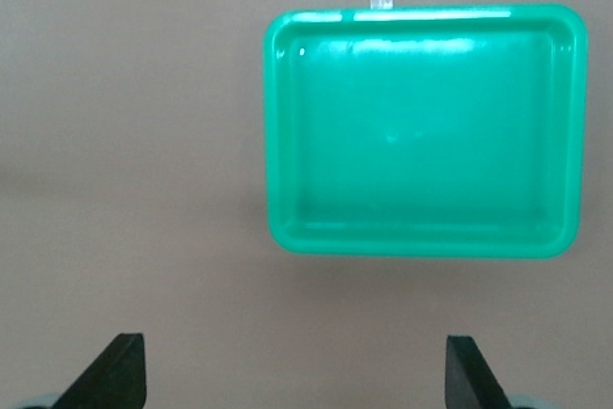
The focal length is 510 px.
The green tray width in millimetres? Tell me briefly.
Roughly 330mm.
